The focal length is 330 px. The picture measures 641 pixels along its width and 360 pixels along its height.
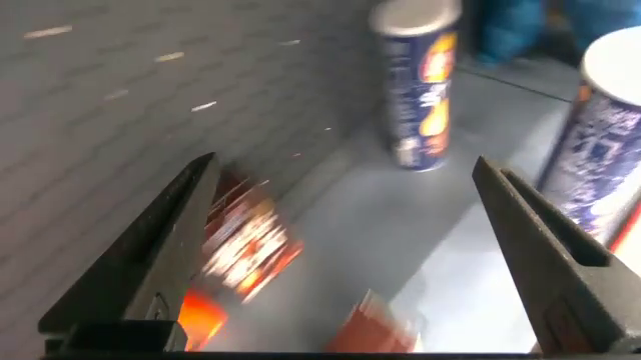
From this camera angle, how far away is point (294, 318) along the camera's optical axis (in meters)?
0.369

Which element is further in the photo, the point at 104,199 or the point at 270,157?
the point at 270,157

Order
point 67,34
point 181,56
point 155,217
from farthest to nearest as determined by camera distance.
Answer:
point 181,56 → point 67,34 → point 155,217

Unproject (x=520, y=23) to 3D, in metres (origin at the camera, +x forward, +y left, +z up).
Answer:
(0.446, -0.273, 0.221)

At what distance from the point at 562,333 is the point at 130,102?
276mm

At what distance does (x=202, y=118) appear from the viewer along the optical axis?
0.290 meters

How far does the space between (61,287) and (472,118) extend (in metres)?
0.517

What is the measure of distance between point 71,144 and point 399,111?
11.99 inches

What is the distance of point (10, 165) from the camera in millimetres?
209

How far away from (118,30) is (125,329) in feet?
0.729

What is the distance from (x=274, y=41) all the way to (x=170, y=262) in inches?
10.43

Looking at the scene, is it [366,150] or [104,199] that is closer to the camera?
[104,199]

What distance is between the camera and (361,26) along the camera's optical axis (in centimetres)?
36.2

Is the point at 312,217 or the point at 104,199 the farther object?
the point at 312,217

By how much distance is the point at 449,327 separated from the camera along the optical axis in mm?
325

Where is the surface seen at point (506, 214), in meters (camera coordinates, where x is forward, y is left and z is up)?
(0.102, -0.058, -0.010)

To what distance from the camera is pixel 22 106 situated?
0.199m

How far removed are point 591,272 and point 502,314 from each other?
294 mm

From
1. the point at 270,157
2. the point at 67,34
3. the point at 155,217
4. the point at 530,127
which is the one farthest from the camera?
the point at 530,127

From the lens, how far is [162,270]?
0.260ft

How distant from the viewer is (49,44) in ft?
0.633

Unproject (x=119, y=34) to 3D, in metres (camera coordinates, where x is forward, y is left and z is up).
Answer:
(0.215, 0.134, 0.100)

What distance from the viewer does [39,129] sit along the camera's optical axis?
0.210 m
